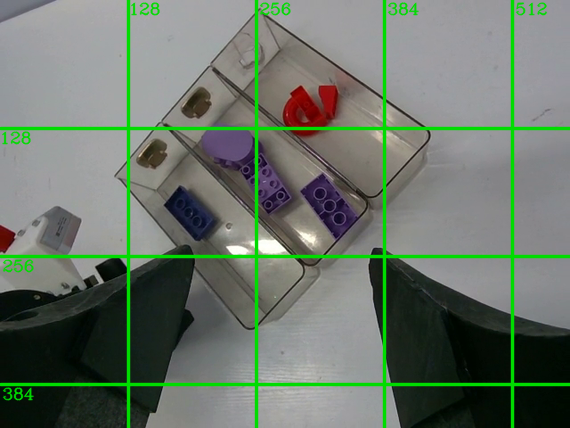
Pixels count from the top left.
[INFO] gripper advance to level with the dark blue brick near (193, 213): 17.2 centimeters
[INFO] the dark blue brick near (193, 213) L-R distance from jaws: Left: 10.9 centimeters
